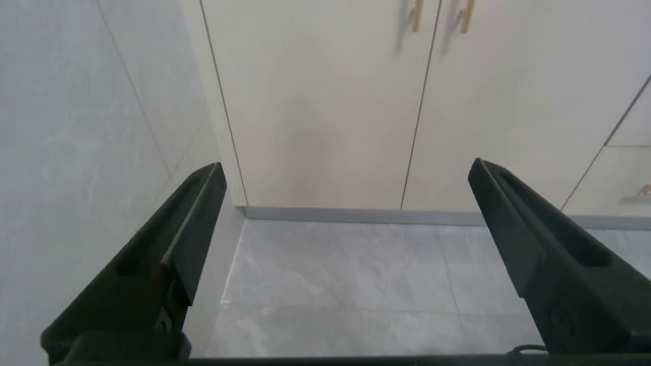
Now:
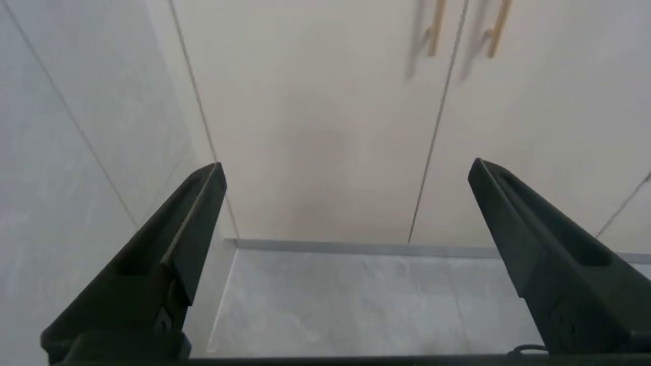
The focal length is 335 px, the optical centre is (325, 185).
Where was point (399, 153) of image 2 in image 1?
[390, 120]
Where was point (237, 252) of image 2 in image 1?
[246, 222]
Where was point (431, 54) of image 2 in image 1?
[415, 30]
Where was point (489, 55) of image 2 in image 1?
[464, 31]
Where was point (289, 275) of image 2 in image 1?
[293, 240]
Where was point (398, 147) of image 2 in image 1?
[389, 115]
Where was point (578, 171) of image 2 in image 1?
[545, 136]
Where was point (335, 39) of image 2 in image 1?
[335, 17]
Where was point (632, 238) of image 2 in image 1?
[597, 200]
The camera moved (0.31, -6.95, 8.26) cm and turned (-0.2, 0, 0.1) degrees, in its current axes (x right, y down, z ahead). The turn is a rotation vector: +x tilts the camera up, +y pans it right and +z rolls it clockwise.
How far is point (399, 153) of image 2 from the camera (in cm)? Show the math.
Match in image 1: (390, 120)
Lens distortion: small
Corrected for the turn = (390, 120) rotated by (0.2, 0, -0.1) degrees = (390, 119)
Shift in y = 119 − 153 = -34 px
Pixels from centre = 119 − 185 = -66 px
Depth = (focal length × move down − pixels from centre × move ahead) ÷ shift = (335 × (-6.95) − (-66) × 8.26) ÷ (-34) = (-2328.25 − (-545.16)) ÷ (-34) = -1783.09 ÷ (-34) = 52.4 cm
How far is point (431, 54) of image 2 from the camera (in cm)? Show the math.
Match in image 1: (415, 30)
Lens distortion: small
Corrected for the turn = (415, 30) rotated by (0.2, 0, -0.1) degrees = (415, 28)
Shift in y = 28 − 54 = -26 px
Pixels from centre = 28 − 185 = -157 px
Depth = (focal length × move down − pixels from centre × move ahead) ÷ shift = (335 × (-6.95) − (-157) × 8.26) ÷ (-26) = (-2328.25 − (-1296.82)) ÷ (-26) = -1031.43 ÷ (-26) = 39.7 cm
